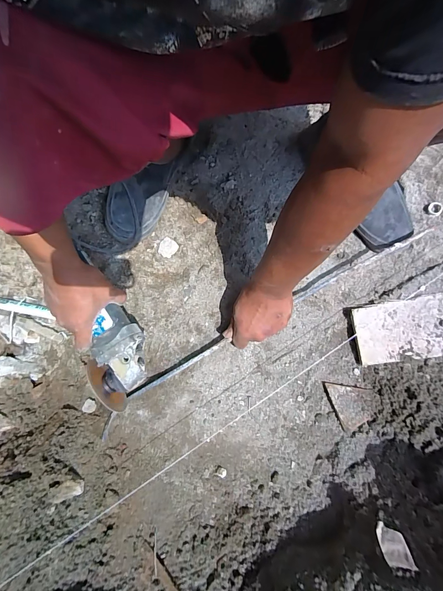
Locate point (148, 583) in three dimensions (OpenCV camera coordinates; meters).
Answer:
(-0.108, 0.423, 0.470)

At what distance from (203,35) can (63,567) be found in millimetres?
670

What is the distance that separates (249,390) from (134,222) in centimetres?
36.4

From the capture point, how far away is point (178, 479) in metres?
0.510

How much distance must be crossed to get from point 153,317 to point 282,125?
1.479 ft

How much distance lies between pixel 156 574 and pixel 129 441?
187mm

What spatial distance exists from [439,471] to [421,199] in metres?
0.474

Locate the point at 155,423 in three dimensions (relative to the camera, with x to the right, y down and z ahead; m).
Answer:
(-0.111, 0.214, 0.534)

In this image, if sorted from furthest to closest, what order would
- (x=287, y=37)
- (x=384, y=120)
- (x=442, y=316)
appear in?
(x=442, y=316) → (x=287, y=37) → (x=384, y=120)

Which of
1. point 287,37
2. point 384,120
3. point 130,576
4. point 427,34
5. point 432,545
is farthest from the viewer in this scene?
point 130,576

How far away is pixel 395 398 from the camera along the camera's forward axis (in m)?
0.506

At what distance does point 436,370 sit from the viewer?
53.0cm

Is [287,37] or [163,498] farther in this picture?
[163,498]

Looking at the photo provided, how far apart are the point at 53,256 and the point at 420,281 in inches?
23.18

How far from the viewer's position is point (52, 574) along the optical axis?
0.466m

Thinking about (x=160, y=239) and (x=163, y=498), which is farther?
(x=160, y=239)

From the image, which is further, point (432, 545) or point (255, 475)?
point (255, 475)

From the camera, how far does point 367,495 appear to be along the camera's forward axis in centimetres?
43.7

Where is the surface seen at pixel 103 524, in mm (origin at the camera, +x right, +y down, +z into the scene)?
(-183, 354, 495)

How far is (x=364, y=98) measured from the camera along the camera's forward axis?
211mm

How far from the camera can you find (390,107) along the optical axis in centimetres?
20.4

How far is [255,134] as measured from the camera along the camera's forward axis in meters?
0.629

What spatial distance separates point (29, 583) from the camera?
46.6 centimetres
